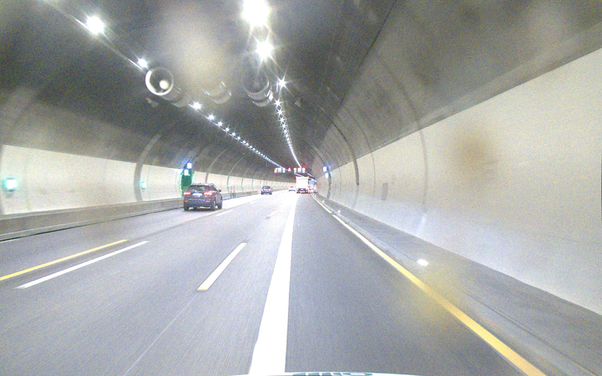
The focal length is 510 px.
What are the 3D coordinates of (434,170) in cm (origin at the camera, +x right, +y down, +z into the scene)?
(357, -39, 1407)

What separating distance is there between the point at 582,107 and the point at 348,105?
17.2 meters

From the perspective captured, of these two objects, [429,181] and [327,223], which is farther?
[327,223]

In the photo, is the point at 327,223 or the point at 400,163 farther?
the point at 327,223

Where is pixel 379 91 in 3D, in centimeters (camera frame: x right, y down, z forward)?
(247, -300, 1697)

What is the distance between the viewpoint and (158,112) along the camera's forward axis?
3581 cm

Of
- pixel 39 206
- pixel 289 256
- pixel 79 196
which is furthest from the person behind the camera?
pixel 79 196

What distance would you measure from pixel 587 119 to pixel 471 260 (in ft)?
13.1

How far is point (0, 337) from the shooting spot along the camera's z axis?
5.43m

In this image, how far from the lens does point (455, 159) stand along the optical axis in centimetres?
1210

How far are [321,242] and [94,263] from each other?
20.4 feet

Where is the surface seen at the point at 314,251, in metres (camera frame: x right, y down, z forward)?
(0.22, 1.56, 12.49)

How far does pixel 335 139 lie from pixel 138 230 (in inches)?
801

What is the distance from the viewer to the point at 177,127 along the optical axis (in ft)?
141

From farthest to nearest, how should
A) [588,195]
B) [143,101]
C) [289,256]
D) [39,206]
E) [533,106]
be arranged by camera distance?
[143,101] → [39,206] → [289,256] → [533,106] → [588,195]

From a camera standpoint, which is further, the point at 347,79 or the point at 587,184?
the point at 347,79

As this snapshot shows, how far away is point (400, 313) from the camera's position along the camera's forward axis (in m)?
6.39

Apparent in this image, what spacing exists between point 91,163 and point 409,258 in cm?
2622

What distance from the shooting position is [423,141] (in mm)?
14840

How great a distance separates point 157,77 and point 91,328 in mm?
23847

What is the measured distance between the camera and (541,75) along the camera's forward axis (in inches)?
297

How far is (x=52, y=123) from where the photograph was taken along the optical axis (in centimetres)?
2467

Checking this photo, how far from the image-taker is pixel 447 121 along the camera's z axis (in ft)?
40.3
